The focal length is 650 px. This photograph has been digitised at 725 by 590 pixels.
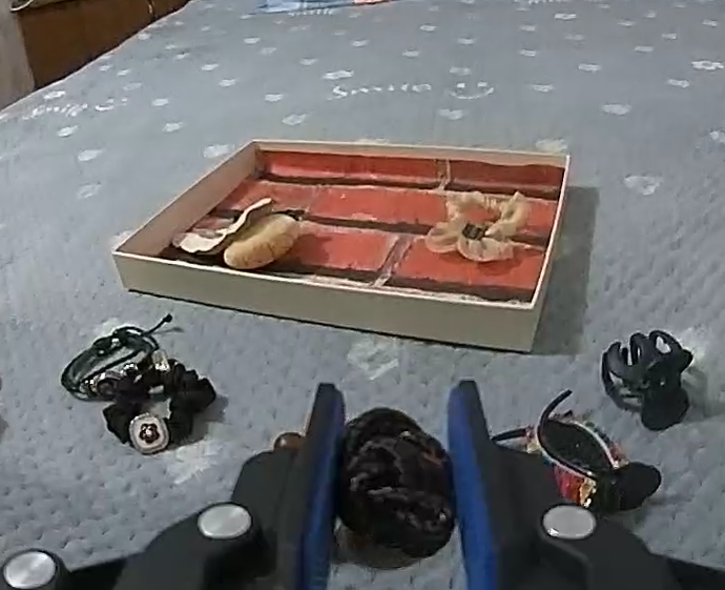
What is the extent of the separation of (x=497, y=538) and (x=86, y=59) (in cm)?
232.5

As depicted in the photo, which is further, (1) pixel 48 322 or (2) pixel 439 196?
(2) pixel 439 196

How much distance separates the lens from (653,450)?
0.306 meters

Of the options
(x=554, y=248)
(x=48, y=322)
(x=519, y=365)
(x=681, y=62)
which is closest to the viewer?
(x=519, y=365)

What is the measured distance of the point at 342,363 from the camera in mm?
409

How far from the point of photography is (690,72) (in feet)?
2.722

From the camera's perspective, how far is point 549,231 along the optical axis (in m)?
0.505

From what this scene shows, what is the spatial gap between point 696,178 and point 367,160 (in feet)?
1.054

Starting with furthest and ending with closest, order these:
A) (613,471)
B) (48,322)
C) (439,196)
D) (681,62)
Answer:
(681,62) > (439,196) > (48,322) > (613,471)

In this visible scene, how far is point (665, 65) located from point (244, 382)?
32.24 inches

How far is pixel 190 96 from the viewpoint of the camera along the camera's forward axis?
996 mm

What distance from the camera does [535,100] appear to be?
2.569 ft

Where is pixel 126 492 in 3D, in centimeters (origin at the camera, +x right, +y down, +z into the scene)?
(-12.9, 11.0, 32.9)

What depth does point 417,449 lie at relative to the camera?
111 millimetres

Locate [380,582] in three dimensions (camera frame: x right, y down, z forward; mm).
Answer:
(7, 127, 265)

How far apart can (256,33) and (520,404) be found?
1273 mm

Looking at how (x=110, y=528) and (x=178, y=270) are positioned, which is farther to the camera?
(x=178, y=270)

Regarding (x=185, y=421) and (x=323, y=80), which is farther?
(x=323, y=80)

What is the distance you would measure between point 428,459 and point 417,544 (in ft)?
0.050

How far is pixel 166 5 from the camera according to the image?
6.313 feet

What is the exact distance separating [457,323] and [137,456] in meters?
0.210

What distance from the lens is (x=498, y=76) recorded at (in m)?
0.897

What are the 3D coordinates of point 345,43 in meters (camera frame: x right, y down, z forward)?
(-0.036, -0.478, 1.172)
